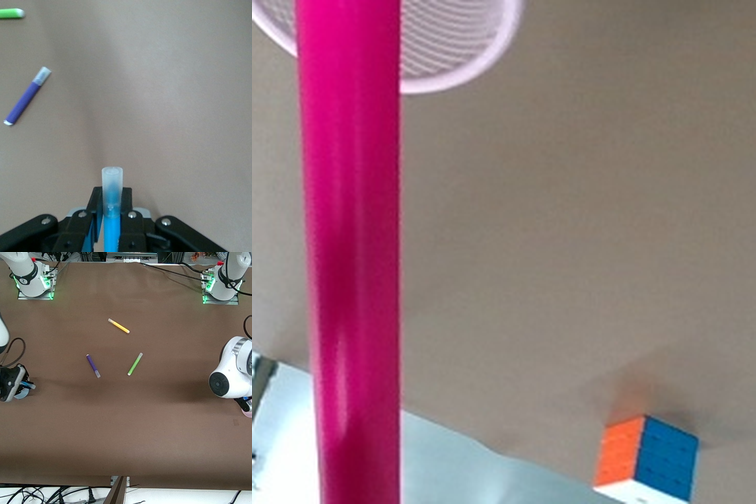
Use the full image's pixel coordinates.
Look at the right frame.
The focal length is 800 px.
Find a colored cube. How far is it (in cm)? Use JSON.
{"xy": [649, 459], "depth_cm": 65.8}
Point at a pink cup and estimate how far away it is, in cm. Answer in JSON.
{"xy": [458, 11], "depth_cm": 24.8}
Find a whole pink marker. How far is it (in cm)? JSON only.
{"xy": [353, 268], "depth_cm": 11.8}
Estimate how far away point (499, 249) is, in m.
0.501
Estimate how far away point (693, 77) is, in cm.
33.8
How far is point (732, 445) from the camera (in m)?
0.676
